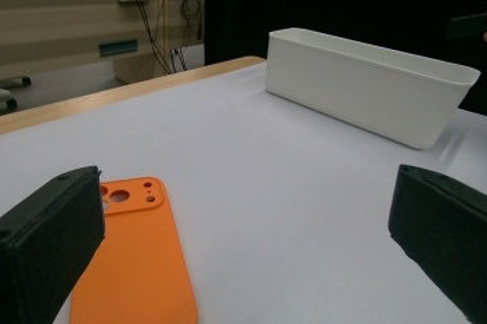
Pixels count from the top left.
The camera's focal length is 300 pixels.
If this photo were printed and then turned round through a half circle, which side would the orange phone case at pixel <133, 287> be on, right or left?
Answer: right
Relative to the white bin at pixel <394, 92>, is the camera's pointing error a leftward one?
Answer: yes
